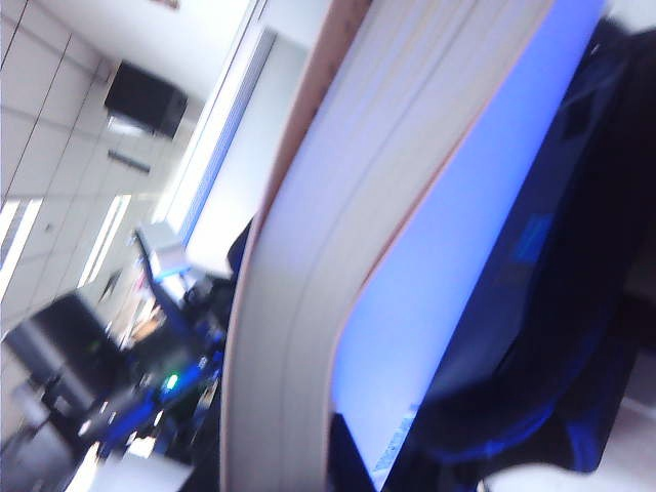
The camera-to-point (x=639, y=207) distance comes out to 26 centimeters.
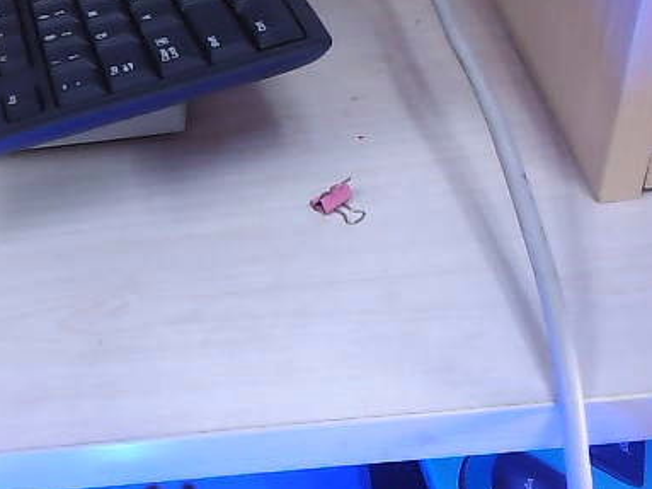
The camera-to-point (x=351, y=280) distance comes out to 30 centimeters.
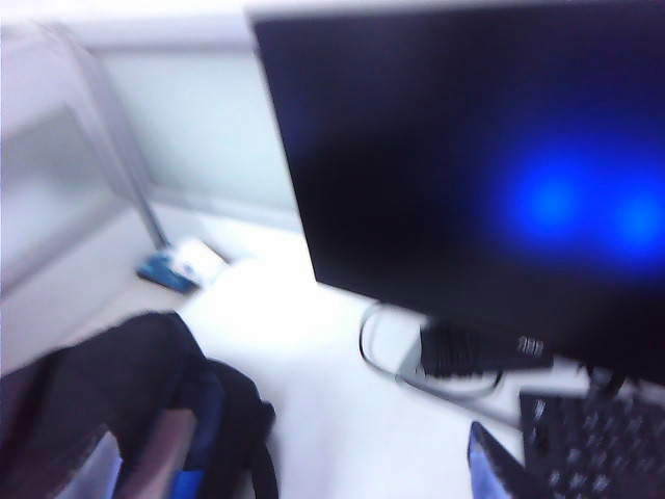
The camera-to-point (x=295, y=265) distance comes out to 79 centimeters.
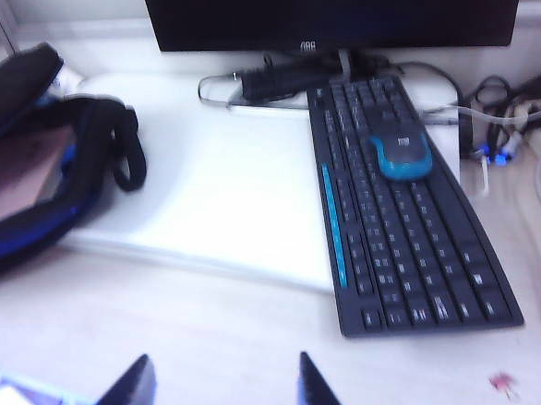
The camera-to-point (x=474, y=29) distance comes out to 56 centimeters.
